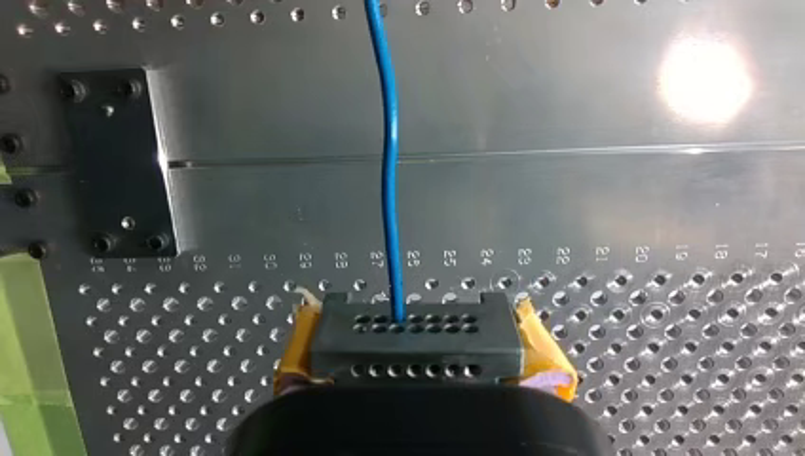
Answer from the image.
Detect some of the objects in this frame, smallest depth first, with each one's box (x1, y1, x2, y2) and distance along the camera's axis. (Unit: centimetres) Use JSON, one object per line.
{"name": "black metal plate", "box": [59, 68, 178, 258], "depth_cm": 30.5}
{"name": "green tape", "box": [0, 255, 85, 456], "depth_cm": 35.8}

